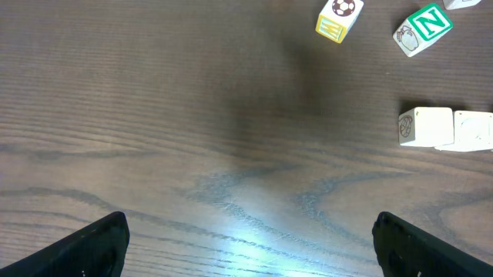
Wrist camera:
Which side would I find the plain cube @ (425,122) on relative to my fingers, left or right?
Right, judging by the image.
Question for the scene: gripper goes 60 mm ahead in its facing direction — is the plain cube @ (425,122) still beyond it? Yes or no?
yes
